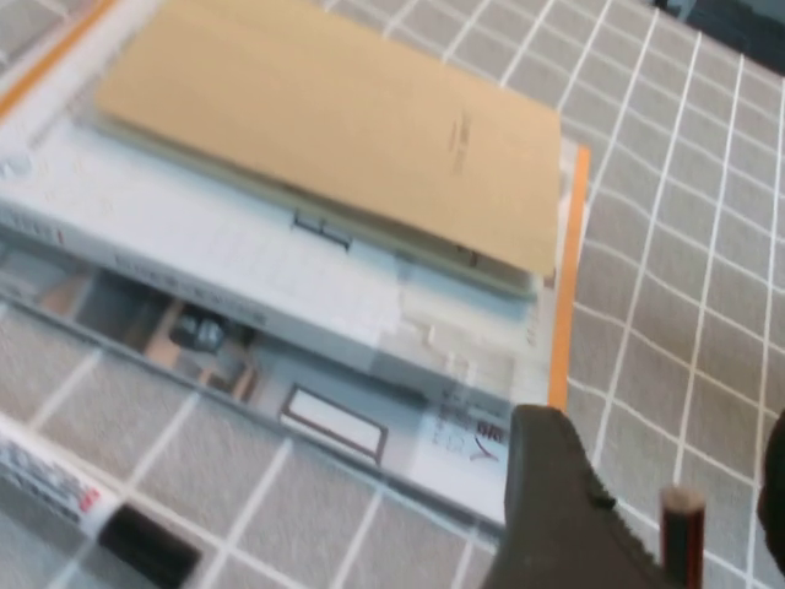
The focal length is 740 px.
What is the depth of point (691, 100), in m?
0.530
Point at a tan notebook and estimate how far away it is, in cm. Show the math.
Pixel: (279, 91)
Opposite edges: (137, 38), (556, 209)
Span in pixels = sqrt((556 - 137)^2 + (209 - 38)^2) = 453 px
True span: about 20.8 cm
Depth = focal length * true span / span in pixels = 740 * 20.8 / 453 = 34.0 cm
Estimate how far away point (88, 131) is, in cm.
31.0
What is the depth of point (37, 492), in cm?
23.6
